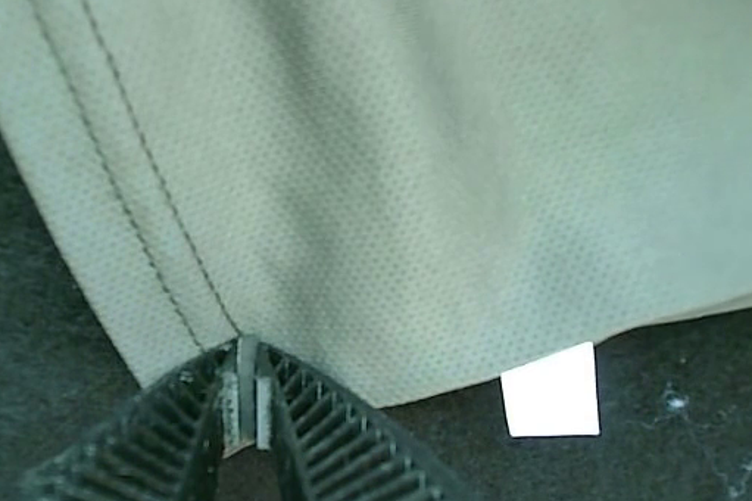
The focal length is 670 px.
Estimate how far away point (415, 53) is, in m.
0.14
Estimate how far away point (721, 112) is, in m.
0.15
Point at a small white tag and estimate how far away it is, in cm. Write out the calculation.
Position in the image: (549, 394)
Opposite edges: (503, 395), (594, 388)
Size in pixels = sqrt((594 - 503)^2 + (395 - 388)^2) = 91 px
Real size ≈ 2.1 cm
Depth = focal length * real size / size in pixels = 670 * 2.1 / 91 = 15.5 cm
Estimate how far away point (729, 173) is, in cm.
15.3
